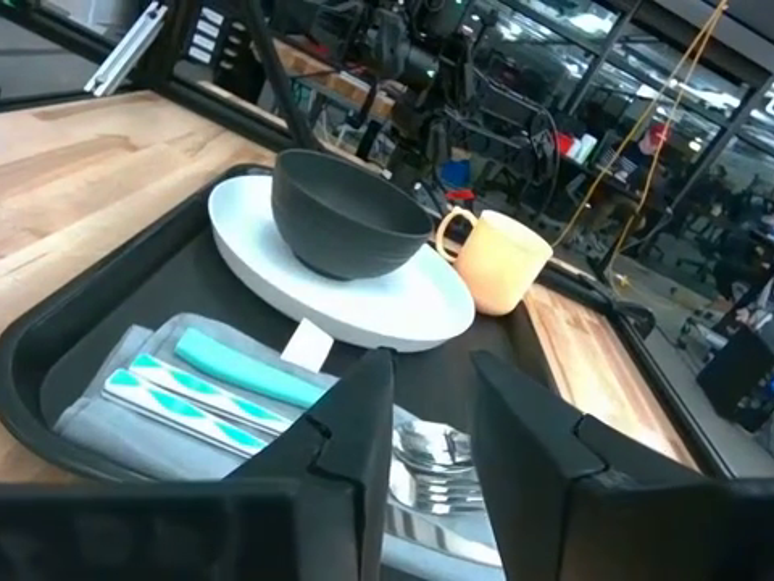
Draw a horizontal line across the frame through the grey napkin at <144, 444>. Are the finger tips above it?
Yes
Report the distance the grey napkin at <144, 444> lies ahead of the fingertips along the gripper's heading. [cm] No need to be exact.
Approx. 10 cm
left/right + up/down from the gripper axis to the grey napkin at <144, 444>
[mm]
Left: 121 mm and down: 93 mm
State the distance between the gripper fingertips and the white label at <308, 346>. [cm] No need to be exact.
Approx. 25 cm
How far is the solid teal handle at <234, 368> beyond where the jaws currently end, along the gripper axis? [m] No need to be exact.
Approx. 0.18 m
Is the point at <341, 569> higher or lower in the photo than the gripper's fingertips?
Lower
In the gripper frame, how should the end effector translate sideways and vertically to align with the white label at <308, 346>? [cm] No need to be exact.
Left: 7 cm and down: 11 cm
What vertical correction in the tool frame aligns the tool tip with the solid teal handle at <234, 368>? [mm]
Down: 98 mm
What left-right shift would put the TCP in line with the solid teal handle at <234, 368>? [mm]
Left: 102 mm
